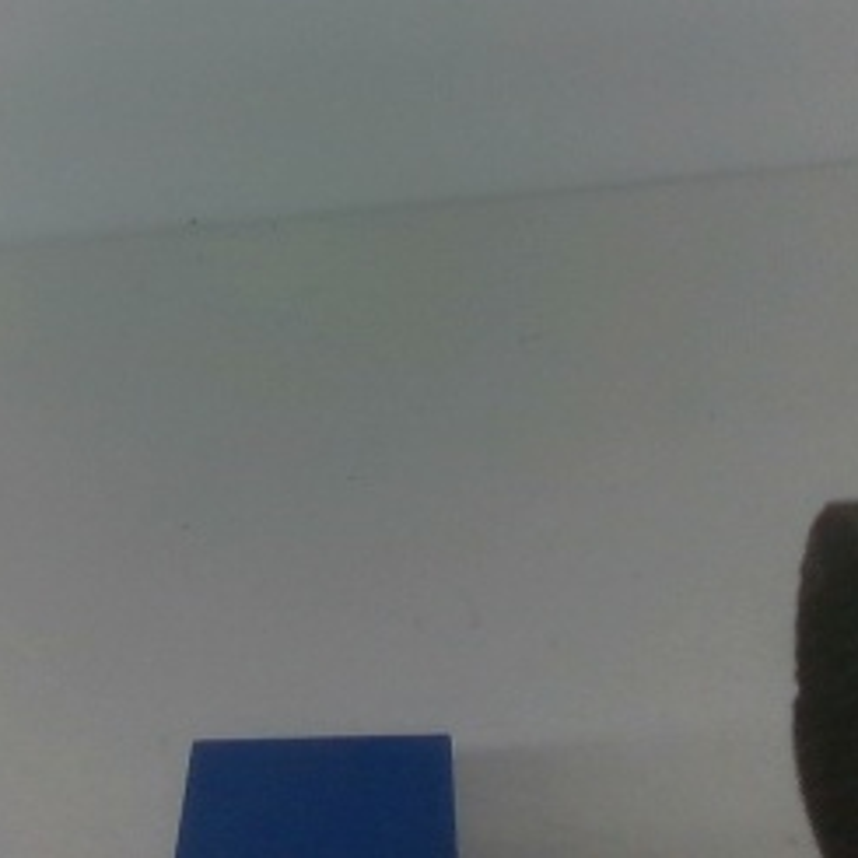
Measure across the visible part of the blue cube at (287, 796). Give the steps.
True size ≈ 5.0 cm
Endpoints: (183, 796), (453, 796)
Size in pixels = 453 - 183 = 270 px
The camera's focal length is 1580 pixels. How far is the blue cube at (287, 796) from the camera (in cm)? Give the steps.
Distance = focal length × true size / size in pixels = 1580 × 5.0 / 270 = 29.3 cm
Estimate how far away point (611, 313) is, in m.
0.552
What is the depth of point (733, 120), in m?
0.630
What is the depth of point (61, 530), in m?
0.472
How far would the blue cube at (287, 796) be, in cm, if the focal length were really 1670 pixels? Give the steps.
Distance = focal length × true size / size in pixels = 1670 × 5.0 / 270 = 30.9 cm
